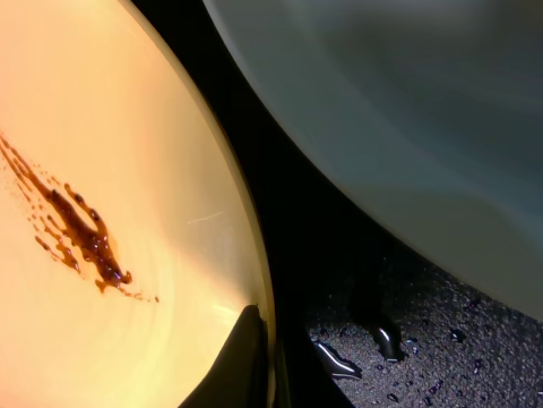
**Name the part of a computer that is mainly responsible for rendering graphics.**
The graphics card (GPU)

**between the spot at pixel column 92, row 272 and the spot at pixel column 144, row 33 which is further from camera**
the spot at pixel column 92, row 272

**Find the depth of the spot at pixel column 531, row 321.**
approximately 8.1 centimetres

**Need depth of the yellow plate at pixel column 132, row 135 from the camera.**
approximately 9.1 centimetres

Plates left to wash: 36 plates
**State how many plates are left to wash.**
36 plates

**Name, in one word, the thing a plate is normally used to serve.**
Food

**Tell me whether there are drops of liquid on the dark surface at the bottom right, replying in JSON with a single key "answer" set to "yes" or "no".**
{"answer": "yes"}

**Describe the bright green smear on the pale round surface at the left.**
The smear on the pale surface at the left is dark reddish-brown, not green.

